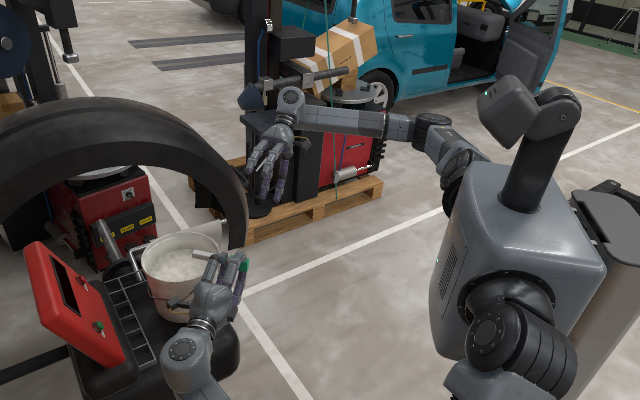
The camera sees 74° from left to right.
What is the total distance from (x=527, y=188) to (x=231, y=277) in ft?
1.913

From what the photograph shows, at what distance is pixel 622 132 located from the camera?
4939 millimetres

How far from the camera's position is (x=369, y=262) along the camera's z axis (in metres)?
2.705

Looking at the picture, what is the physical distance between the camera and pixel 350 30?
282.5cm

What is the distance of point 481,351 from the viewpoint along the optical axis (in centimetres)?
55.1

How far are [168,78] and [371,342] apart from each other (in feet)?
13.742

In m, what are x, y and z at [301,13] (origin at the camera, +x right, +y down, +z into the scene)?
(-0.171, -1.722, 3.943)

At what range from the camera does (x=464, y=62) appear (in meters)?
5.542

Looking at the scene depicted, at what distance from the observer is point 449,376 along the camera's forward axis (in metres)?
0.589

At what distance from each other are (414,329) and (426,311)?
0.529 ft

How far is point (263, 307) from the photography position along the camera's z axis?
2327 mm

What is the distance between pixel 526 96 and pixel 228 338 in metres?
1.002

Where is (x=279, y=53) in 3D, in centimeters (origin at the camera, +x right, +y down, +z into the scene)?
(-23.2, -84.0, 244.9)

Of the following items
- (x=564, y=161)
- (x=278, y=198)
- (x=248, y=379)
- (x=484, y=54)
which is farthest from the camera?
(x=484, y=54)

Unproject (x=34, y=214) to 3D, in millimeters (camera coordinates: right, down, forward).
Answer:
(-1666, 85, 2493)

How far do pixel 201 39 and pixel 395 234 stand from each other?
5.140 metres

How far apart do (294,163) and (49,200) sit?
1.475 metres

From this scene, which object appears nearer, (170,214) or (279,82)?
(279,82)

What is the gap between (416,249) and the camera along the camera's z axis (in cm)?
285.3

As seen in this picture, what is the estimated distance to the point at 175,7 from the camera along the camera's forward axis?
330.17 inches

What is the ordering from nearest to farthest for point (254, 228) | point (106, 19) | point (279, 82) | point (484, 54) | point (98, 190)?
1. point (98, 190)
2. point (279, 82)
3. point (254, 228)
4. point (484, 54)
5. point (106, 19)

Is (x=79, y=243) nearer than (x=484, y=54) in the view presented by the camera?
Yes

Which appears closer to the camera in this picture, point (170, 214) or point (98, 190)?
point (98, 190)
